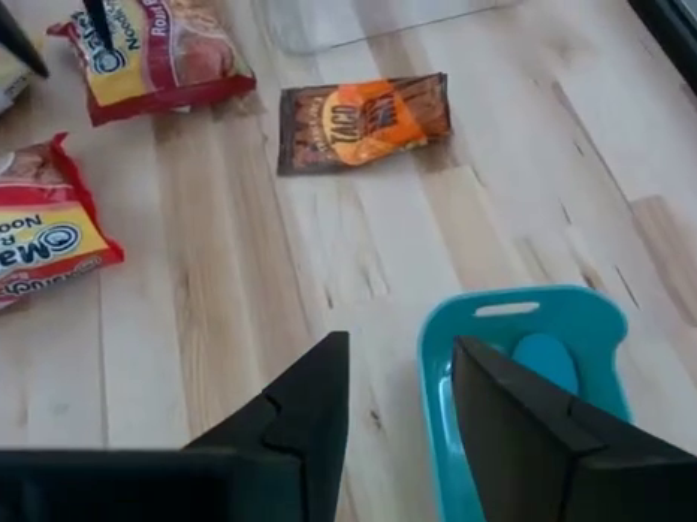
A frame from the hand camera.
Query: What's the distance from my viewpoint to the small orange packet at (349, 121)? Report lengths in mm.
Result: I'd say 351 mm.
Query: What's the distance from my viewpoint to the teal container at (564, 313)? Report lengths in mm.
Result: I'd say 254 mm.
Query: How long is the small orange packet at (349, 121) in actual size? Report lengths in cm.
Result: I'd guess 12.0 cm.
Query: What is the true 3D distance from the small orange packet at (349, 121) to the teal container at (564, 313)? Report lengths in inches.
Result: I get 7.8 in.
